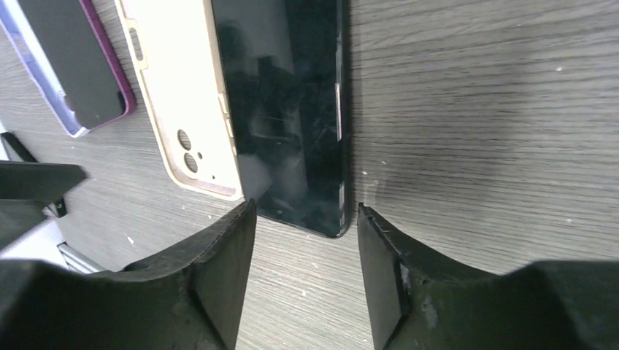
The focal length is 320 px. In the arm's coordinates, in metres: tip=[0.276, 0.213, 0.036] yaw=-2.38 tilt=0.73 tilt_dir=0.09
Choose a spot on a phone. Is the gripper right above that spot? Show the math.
Phone: pixel (282, 36)
Spot straight below the gripper: (322, 198)
Gap right in the picture ≈ -0.022 m
Gap up in the picture ≈ 0.075 m
Picture right, in the arm's axes = (cos(yaw), sin(yaw)) = (cos(-2.38), sin(-2.38)) = (-0.724, -0.690)
Picture up, in the arm's axes = (-sin(yaw), cos(yaw)) = (0.690, -0.724)
Move = gap right × picture right + gap up × picture up = -0.022 × (-0.724, -0.690) + 0.075 × (0.690, -0.724) = (0.068, -0.039) m
Target = tip + move = (0.276, 0.213) + (0.068, -0.039) = (0.344, 0.174) m
Distance to move = √(0.068² + (-0.039)²) = 0.078 m
Lined up (within 0.02 m)? 0.078 ≥ 0.02, so no
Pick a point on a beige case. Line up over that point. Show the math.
Beige case: pixel (174, 54)
Spot straight below the gripper: (322, 198)
Gap right in the picture ≈ -0.108 m
Gap up in the picture ≈ 0.063 m
Picture right, in the arm's axes = (cos(yaw), sin(yaw)) = (cos(-2.38), sin(-2.38)) = (-0.724, -0.690)
Picture up, in the arm's axes = (-sin(yaw), cos(yaw)) = (0.690, -0.724)
Move = gap right × picture right + gap up × picture up = -0.108 × (-0.724, -0.690) + 0.063 × (0.690, -0.724) = (0.122, 0.029) m
Target = tip + move = (0.276, 0.213) + (0.122, 0.029) = (0.398, 0.242) m
Distance to move = √(0.122² + 0.029²) = 0.125 m
Already lined up (within 0.02 m)? 0.125 ≥ 0.02, so no
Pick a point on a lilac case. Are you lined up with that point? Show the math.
Lilac case: pixel (20, 33)
Spot straight below the gripper: (322, 198)
Gap right in the picture ≈ -0.353 m
Gap up in the picture ≈ 0.071 m
Picture right, in the arm's axes = (cos(yaw), sin(yaw)) = (cos(-2.38), sin(-2.38)) = (-0.724, -0.690)
Picture up, in the arm's axes = (-sin(yaw), cos(yaw)) = (0.690, -0.724)
Move = gap right × picture right + gap up × picture up = -0.353 × (-0.724, -0.690) + 0.071 × (0.690, -0.724) = (0.305, 0.192) m
Target = tip + move = (0.276, 0.213) + (0.305, 0.192) = (0.581, 0.405) m
Distance to move = √(0.305² + 0.192²) = 0.360 m
Lined up (within 0.02 m)? 0.360 ≥ 0.02, so no
